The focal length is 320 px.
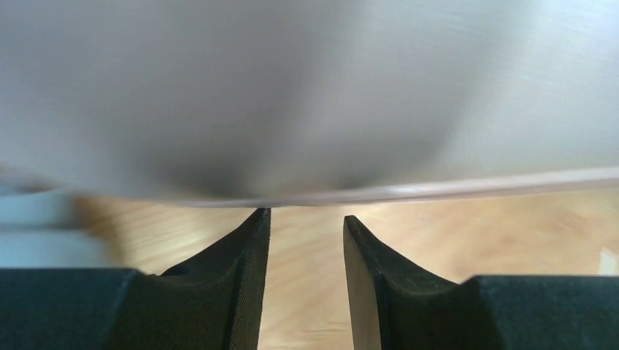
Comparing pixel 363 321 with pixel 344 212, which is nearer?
pixel 363 321

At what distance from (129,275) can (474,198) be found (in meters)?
0.293

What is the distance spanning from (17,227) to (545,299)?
23.5 centimetres

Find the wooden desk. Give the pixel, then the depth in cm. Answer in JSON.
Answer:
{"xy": [511, 233], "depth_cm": 28.5}

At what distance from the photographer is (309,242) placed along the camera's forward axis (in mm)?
253

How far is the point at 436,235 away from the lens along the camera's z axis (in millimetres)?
272

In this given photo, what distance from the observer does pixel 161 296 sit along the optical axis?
0.040m

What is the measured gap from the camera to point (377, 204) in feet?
0.865

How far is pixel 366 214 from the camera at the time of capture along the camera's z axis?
262 millimetres

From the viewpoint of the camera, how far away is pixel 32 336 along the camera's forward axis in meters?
0.030

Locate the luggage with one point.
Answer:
(292, 95)

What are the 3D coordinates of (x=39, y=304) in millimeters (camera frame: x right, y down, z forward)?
(-28, 13, 32)

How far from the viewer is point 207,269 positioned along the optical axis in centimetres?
8.0

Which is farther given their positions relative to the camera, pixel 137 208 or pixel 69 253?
pixel 137 208

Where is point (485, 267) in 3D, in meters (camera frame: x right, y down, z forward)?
(0.152, 0.079, 0.279)

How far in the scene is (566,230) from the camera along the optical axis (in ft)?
0.968

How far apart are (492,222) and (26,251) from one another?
33.5cm

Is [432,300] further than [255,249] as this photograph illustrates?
No

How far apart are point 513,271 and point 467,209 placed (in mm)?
74
